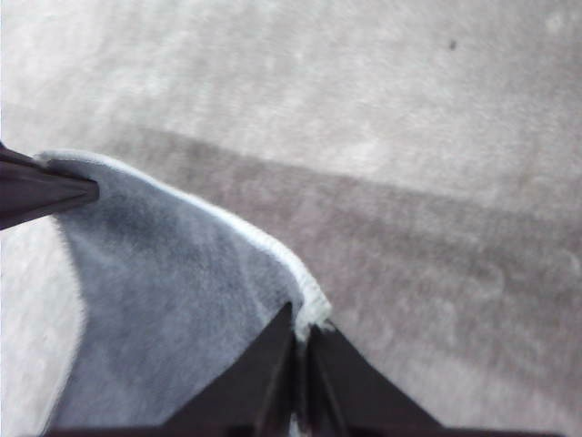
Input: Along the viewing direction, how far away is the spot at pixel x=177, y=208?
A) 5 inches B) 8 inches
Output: B) 8 inches
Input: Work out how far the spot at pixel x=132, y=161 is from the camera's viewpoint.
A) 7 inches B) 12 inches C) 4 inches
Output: B) 12 inches
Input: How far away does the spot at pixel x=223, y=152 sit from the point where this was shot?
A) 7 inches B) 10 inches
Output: B) 10 inches
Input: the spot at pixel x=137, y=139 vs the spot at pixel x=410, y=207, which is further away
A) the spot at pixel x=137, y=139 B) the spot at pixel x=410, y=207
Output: A) the spot at pixel x=137, y=139
